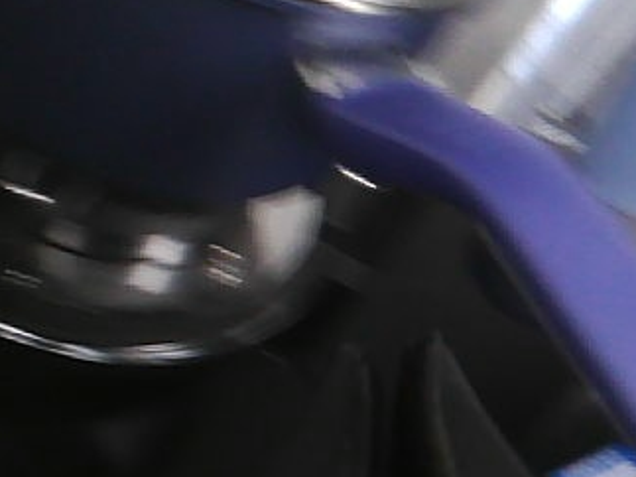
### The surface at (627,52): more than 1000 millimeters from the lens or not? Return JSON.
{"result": false}

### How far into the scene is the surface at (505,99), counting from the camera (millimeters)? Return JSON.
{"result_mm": 515}

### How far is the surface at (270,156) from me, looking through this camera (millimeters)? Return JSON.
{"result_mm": 269}

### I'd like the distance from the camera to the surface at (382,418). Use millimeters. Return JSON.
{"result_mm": 101}

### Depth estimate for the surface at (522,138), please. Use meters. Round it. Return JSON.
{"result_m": 0.20}

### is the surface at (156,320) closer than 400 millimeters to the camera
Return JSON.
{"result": true}

